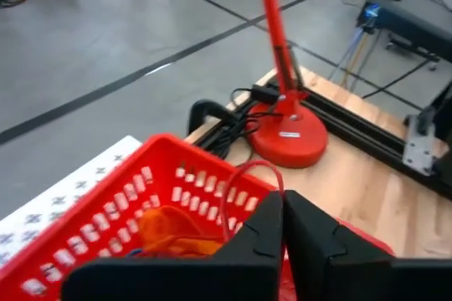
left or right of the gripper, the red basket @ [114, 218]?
left
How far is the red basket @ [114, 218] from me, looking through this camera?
14.5 cm
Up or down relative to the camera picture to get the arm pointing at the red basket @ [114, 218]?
down
